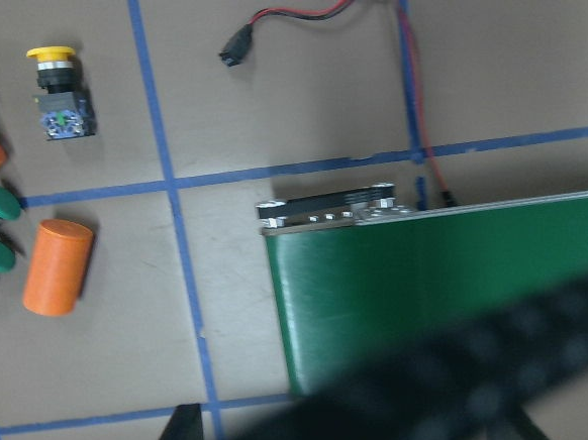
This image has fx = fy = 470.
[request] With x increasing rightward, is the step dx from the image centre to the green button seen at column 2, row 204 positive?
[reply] no
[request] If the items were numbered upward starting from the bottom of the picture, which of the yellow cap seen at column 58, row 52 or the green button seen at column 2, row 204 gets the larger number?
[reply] the yellow cap
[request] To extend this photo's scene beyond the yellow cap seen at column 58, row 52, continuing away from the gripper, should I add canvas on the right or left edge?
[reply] left
